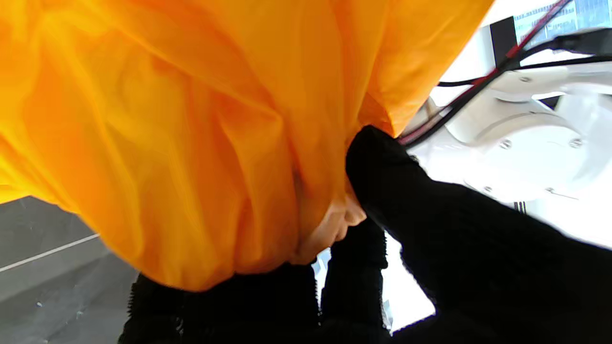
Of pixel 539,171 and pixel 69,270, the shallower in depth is pixel 539,171.
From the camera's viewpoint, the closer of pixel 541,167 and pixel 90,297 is pixel 541,167.
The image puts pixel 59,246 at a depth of 41.6 cm.
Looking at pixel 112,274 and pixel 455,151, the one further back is pixel 112,274.
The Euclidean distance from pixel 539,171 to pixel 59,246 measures 62.7 cm.
